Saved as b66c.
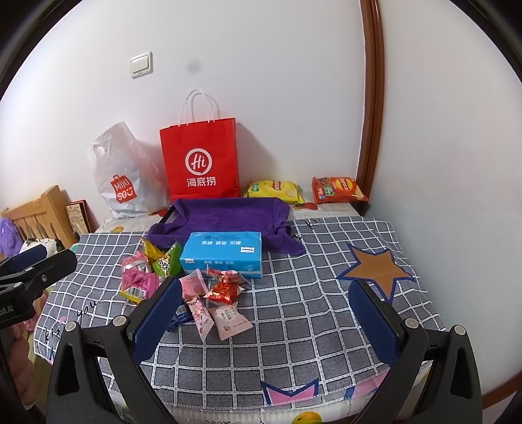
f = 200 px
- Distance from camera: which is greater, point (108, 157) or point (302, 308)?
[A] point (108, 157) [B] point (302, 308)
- A
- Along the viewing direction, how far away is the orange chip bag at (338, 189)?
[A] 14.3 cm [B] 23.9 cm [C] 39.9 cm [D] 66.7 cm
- D
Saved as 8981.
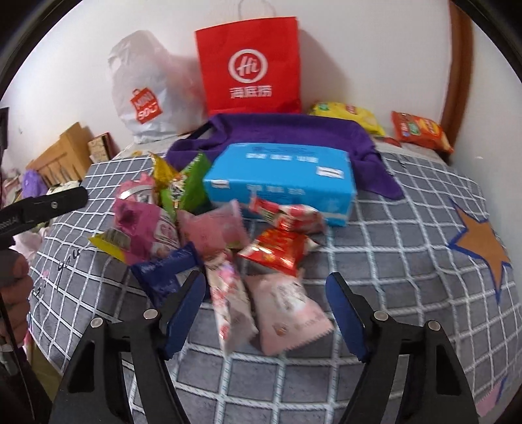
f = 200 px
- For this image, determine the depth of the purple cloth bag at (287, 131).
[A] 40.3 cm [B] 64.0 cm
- A
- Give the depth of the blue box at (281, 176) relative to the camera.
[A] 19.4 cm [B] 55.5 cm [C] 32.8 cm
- A
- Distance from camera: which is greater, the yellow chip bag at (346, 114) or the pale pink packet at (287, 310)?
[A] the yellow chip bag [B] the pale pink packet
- A
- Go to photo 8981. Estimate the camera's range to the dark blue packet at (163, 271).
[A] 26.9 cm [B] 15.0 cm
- B
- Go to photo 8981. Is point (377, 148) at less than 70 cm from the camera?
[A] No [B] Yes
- B
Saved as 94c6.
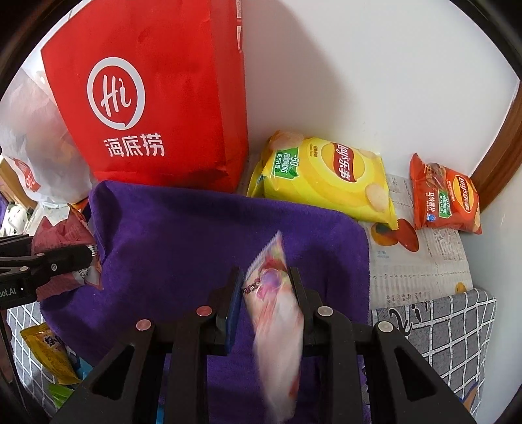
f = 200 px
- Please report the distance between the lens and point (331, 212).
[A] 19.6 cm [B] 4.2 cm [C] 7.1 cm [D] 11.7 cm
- A
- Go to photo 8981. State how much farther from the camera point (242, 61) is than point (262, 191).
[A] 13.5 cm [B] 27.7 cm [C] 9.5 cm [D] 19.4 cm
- A
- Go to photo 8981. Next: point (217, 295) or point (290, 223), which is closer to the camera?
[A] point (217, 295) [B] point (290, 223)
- A
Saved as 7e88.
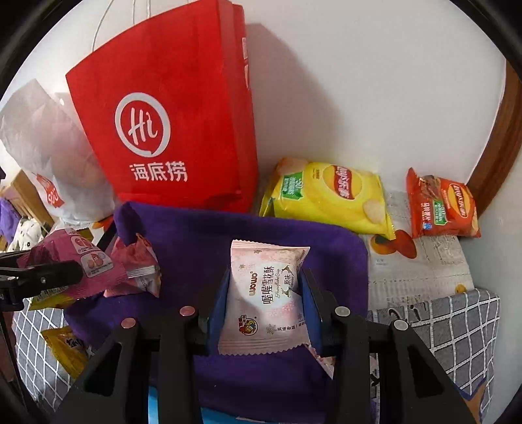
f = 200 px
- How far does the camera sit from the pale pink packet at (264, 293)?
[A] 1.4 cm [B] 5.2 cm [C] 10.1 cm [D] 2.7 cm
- C
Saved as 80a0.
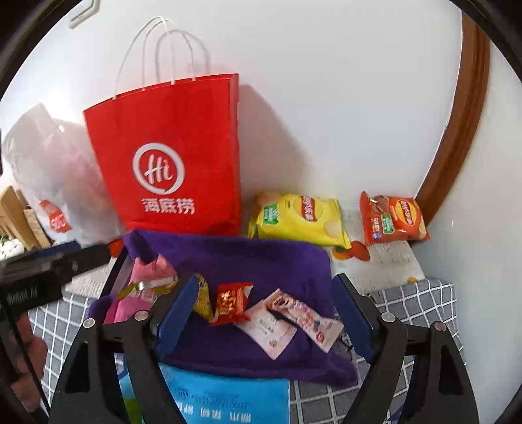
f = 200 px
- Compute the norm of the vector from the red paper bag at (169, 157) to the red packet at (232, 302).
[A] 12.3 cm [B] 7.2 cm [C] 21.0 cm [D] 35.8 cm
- C
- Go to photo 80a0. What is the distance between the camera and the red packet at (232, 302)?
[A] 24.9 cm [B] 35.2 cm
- A
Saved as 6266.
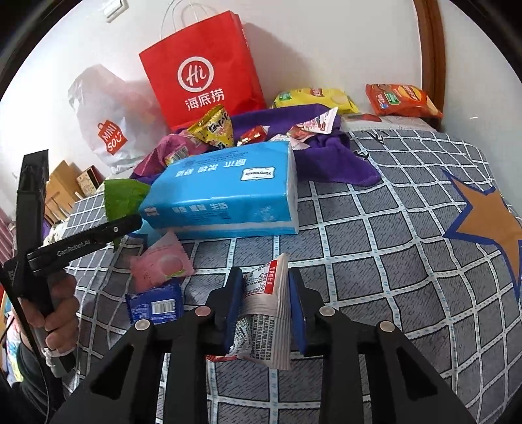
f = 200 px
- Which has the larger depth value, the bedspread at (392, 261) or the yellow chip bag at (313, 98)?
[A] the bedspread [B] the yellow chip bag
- B
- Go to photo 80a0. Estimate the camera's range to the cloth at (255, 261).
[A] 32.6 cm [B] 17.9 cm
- A
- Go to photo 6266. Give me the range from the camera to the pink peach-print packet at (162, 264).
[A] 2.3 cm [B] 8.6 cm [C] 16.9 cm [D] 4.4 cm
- C
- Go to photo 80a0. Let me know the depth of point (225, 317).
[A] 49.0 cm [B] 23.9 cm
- B
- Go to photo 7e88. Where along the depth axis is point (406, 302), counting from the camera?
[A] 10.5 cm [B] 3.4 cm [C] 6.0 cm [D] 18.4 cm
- D
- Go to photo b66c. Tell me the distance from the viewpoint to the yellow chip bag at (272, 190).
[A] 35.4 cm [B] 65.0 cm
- B
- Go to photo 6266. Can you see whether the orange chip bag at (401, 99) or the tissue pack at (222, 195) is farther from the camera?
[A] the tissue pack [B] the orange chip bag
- B
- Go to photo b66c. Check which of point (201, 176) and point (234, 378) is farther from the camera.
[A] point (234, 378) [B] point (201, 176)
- B
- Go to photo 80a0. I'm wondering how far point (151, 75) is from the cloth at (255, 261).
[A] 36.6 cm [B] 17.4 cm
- A
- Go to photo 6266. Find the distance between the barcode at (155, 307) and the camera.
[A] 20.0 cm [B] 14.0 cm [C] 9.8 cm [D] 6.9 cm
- B
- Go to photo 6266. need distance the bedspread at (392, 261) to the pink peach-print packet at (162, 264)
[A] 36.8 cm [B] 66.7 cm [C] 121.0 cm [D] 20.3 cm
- D
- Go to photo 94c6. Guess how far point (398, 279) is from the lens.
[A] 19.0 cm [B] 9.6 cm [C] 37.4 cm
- A
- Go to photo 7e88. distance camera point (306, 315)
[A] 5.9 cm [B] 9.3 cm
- B
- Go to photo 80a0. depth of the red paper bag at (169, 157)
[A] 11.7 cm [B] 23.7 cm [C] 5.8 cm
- B
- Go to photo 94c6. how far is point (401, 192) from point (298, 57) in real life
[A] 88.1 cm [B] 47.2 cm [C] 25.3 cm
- C
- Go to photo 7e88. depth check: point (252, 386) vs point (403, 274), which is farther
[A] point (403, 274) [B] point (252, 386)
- A
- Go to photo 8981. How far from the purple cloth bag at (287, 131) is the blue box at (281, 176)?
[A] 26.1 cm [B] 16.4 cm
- A
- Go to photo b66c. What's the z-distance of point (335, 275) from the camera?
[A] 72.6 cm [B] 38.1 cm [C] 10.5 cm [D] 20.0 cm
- B
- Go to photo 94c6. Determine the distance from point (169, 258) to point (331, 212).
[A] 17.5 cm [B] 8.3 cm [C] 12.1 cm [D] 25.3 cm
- A
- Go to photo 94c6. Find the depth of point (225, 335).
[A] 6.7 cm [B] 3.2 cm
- A
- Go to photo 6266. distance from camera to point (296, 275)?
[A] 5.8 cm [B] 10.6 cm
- B
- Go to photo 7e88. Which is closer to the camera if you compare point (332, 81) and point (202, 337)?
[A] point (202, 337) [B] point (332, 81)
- A
